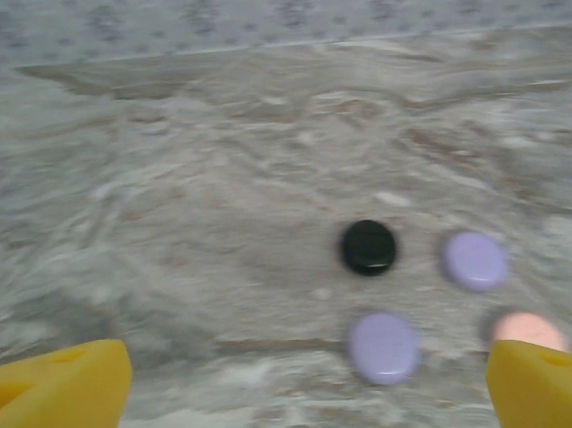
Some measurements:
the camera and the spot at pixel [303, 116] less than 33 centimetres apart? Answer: no
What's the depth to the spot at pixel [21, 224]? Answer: 35.7 centimetres
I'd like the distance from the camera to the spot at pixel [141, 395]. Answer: 27.0 centimetres
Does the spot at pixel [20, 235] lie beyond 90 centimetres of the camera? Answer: no
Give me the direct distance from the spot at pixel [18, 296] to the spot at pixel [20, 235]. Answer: 6.1 centimetres
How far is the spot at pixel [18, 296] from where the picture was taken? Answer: 31.7 centimetres
